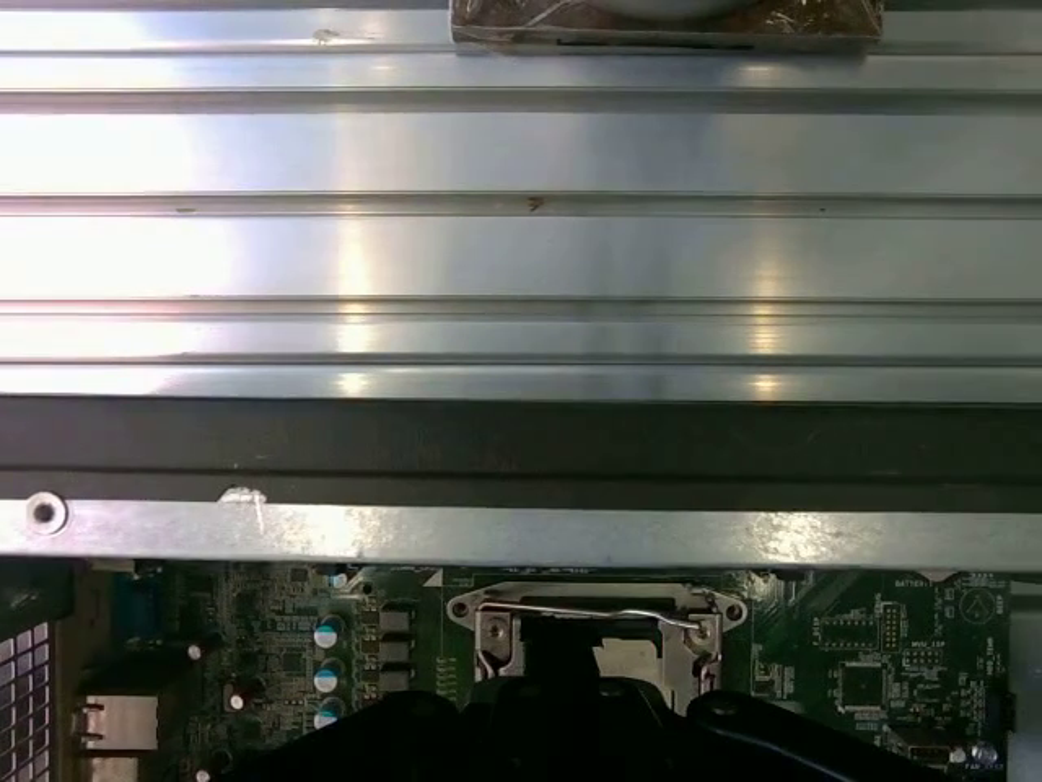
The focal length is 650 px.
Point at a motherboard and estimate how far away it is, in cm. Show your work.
Pixel: (891, 658)
Edge pixels: (189, 672), (1005, 672)
Span in the image = 1005 − 189 = 816 px
Real span ≈ 28.6 cm
Depth = focal length × real span / span in the image = 650 × 28.6 / 816 = 22.8 cm
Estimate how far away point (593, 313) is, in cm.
25.4
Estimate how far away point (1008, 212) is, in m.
0.249
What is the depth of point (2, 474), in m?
0.074
